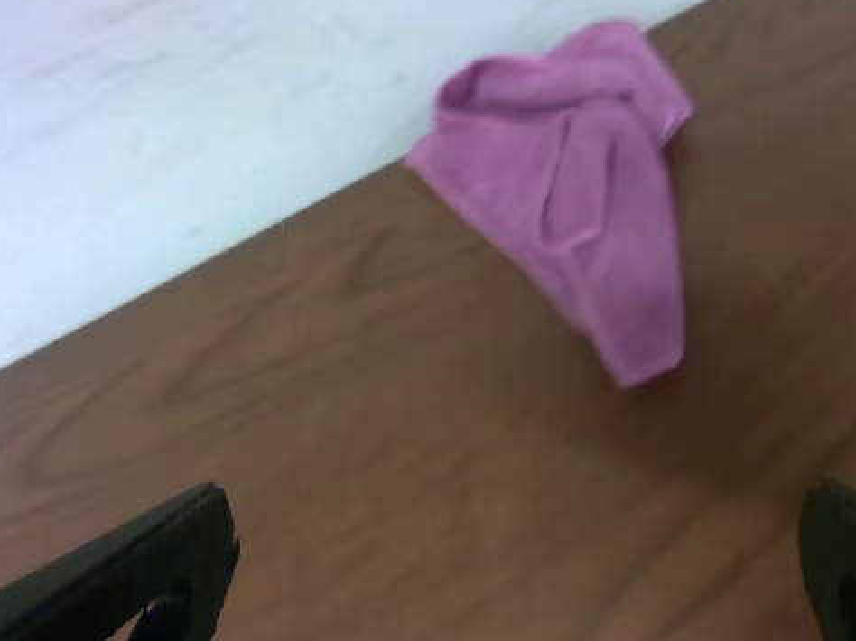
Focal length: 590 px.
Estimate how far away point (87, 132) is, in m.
0.357
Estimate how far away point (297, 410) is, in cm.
33.0
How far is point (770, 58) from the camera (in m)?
0.364
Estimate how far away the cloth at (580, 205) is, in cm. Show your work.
Actual size ≈ 13.5 cm
Edges: (519, 264), (688, 102)
Apparent size = √((688 − 519)² + (264 − 102)²) = 234 px
Distance = focal length × actual size / apparent size = 590 × 13.5 / 234 = 34.0 cm
